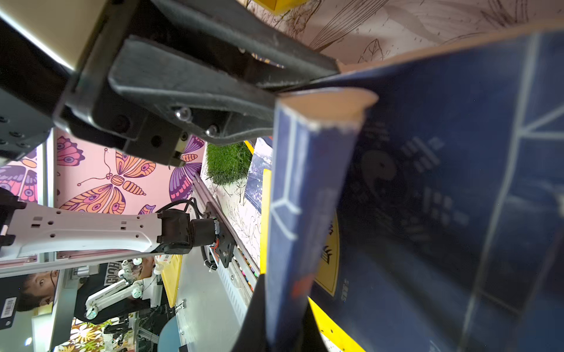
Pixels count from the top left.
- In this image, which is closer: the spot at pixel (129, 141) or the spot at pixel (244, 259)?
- Going with the spot at pixel (129, 141).
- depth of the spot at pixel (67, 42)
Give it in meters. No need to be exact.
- 0.08 m or so.
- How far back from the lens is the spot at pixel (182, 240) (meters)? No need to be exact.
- About 0.44 m from the camera.
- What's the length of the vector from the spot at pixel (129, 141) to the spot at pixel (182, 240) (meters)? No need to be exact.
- I'd say 0.40 m.
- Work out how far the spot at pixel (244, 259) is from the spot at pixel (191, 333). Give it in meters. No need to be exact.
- About 0.46 m.
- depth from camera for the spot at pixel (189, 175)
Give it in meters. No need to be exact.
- I'd say 0.75 m.
